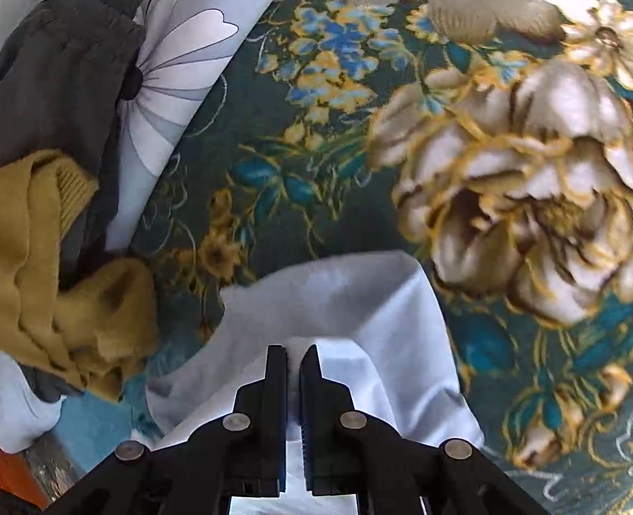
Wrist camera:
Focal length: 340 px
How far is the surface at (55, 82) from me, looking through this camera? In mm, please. Approximately 173 millimeters
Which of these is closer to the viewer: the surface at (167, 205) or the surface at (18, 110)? The surface at (18, 110)
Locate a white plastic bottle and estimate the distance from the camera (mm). This image doesn't seem to have a white plastic bottle in it.
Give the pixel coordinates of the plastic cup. I don't see the plastic cup anywhere in the frame.
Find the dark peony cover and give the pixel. (536, 152)
